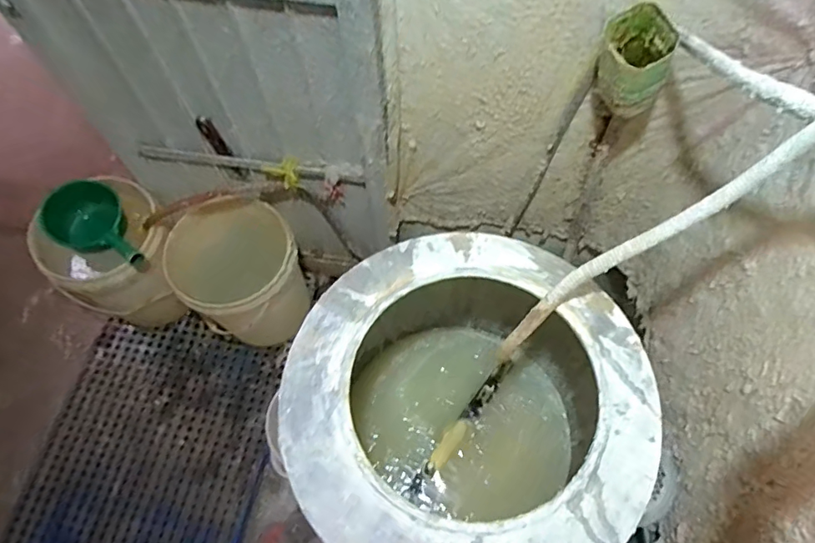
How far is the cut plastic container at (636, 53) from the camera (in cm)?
74.6
